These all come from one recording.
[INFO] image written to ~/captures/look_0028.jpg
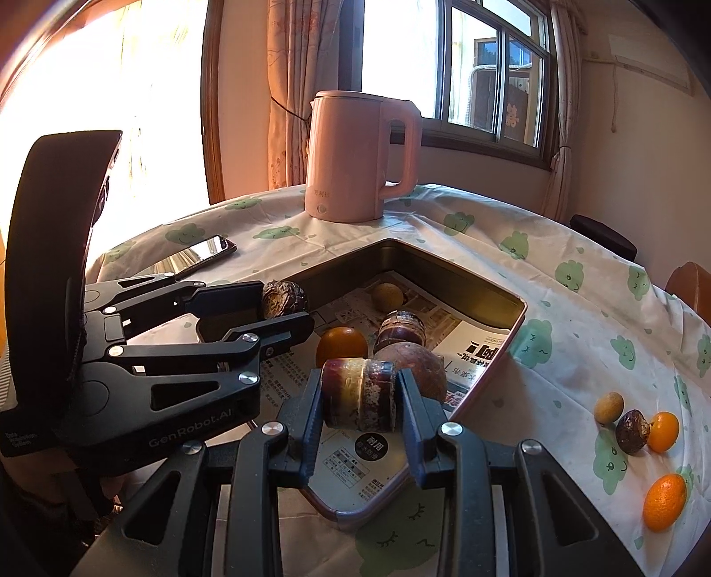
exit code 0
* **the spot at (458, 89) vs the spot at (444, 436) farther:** spot at (458, 89)
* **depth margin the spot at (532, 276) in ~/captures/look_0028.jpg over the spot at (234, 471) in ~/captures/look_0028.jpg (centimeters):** 24.2
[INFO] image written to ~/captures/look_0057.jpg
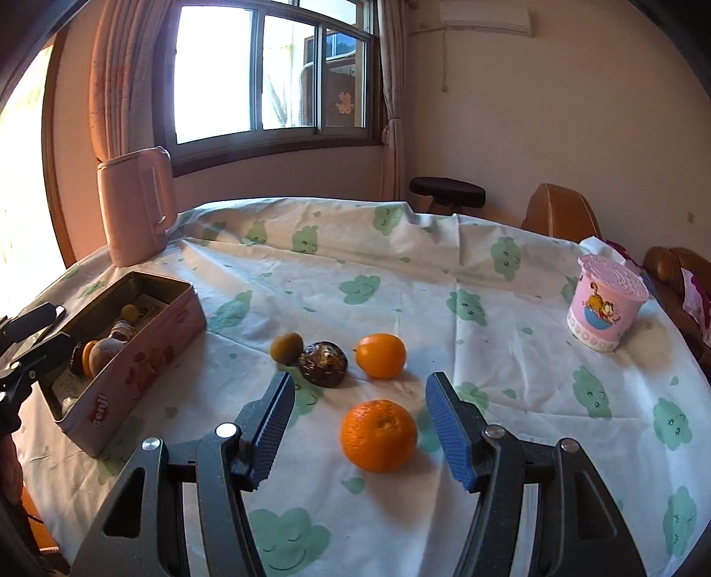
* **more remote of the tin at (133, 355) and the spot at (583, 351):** spot at (583, 351)
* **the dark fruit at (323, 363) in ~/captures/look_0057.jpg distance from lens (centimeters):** 19.8
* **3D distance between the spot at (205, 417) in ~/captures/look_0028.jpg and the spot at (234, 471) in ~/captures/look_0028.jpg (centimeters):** 2.6
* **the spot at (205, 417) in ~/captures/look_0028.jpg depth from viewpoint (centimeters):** 7.4
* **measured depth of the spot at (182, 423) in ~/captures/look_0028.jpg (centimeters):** 6.6
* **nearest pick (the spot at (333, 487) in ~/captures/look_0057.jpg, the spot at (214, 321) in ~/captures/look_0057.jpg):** spot at (333, 487) in ~/captures/look_0057.jpg
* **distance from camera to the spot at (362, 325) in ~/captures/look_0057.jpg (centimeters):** 26.2
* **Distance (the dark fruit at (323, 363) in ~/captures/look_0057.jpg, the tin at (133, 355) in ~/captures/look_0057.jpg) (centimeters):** 16.4
